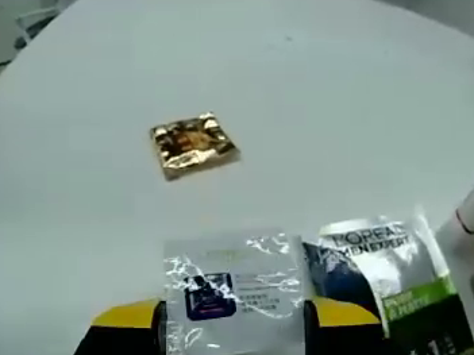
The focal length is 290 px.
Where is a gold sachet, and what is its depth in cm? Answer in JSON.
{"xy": [196, 146], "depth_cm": 23.9}
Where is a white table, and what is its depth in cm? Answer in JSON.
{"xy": [307, 76], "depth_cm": 33.4}
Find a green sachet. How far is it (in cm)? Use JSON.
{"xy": [403, 286], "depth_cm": 15.9}
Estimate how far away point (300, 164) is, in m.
0.234
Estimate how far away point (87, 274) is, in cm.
16.3
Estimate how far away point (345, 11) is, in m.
0.605
